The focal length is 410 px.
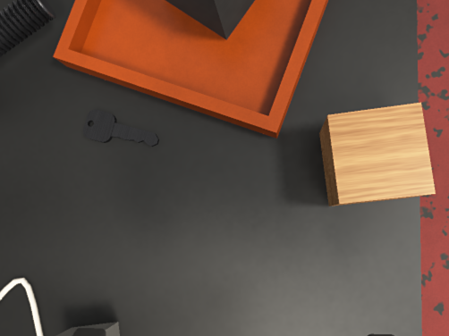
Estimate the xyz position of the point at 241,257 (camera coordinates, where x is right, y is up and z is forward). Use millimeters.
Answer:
(10, -52, 232)

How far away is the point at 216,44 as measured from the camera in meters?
0.25

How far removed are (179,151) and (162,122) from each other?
21mm

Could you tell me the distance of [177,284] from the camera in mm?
235

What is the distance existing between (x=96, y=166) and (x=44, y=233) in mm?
53

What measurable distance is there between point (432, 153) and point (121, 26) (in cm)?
20.0

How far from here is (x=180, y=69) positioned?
0.25 metres

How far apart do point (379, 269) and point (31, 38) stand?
0.844 ft

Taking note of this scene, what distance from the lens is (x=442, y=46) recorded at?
23.3 cm

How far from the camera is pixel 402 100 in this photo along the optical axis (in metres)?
0.23

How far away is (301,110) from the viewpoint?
237 mm

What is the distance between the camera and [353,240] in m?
0.22

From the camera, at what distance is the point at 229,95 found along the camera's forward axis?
241mm

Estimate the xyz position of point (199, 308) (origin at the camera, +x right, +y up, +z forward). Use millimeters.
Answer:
(-15, -81, 232)

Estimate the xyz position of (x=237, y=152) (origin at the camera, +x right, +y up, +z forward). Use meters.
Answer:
(0.008, 0.009, 0.240)

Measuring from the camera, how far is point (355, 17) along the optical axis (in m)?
0.24
